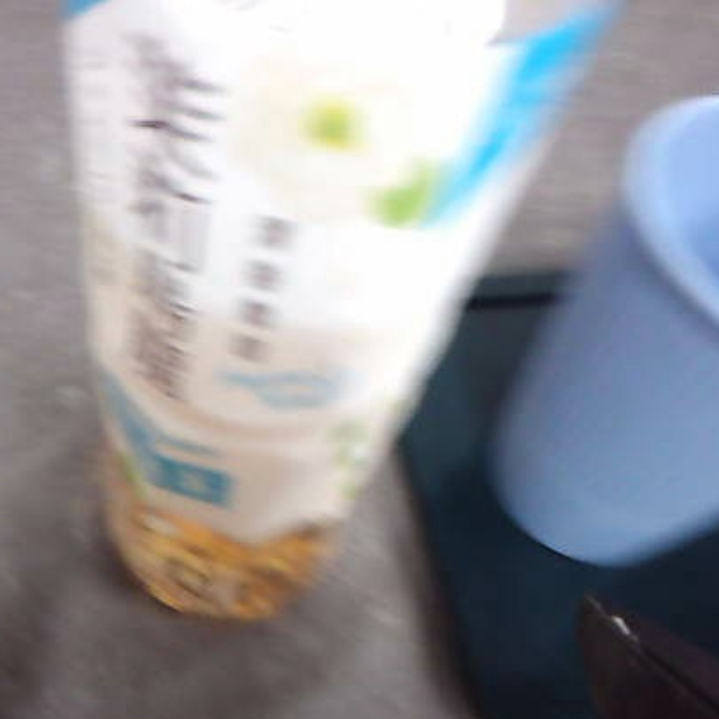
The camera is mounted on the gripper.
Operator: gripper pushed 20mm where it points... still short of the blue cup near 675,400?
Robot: yep
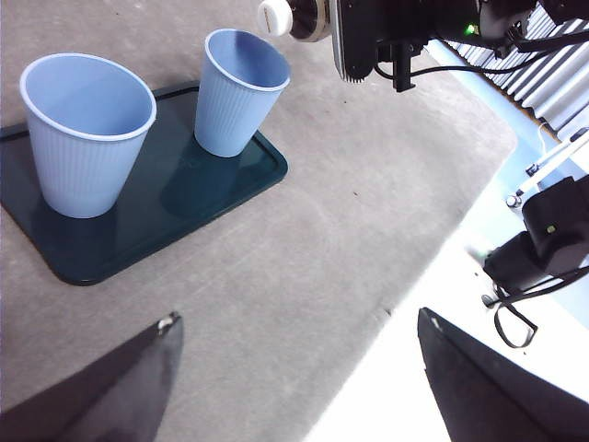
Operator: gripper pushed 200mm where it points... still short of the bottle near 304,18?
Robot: yep
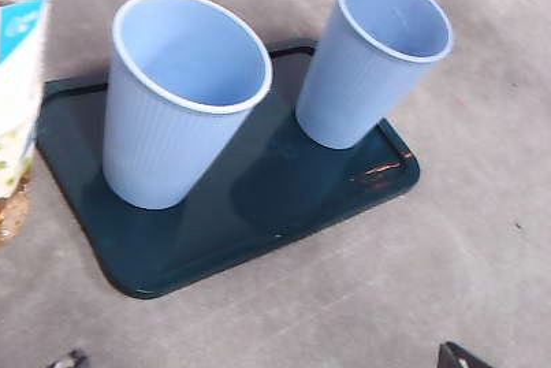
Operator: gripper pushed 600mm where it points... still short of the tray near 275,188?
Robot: nope
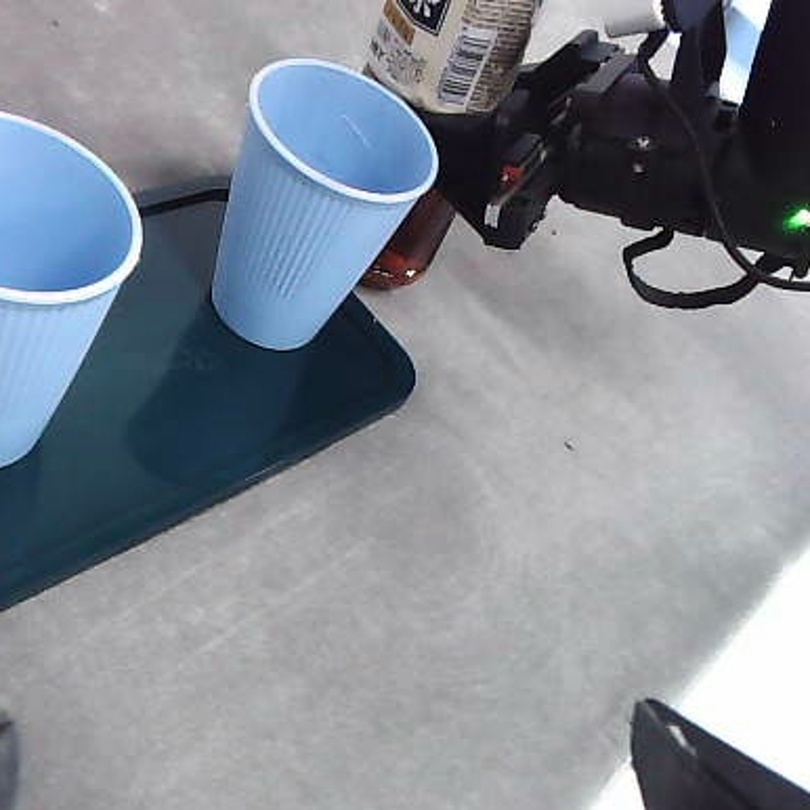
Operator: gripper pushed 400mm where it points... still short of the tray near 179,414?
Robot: nope
